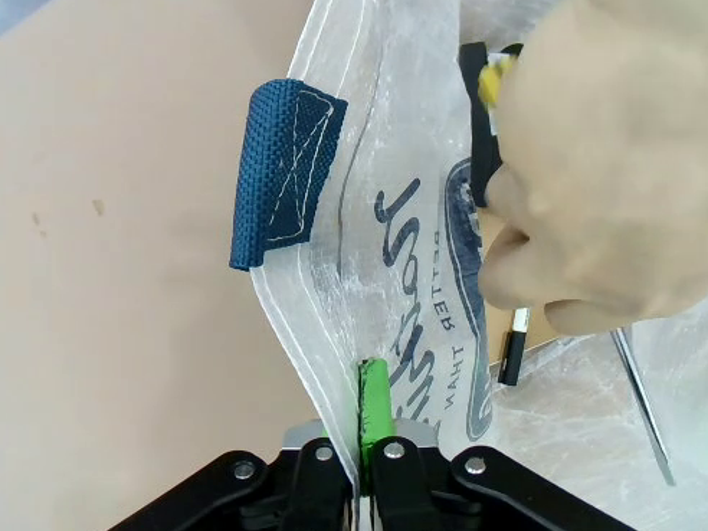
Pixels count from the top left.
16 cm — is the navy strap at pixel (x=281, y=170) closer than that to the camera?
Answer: Yep.
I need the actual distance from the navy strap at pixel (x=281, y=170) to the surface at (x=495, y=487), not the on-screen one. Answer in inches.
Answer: 3.1
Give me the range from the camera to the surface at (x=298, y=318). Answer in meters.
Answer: 0.122
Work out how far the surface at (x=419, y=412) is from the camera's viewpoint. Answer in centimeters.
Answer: 19.4
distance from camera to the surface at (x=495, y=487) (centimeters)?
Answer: 9.6
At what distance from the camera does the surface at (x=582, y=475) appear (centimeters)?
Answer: 38.0
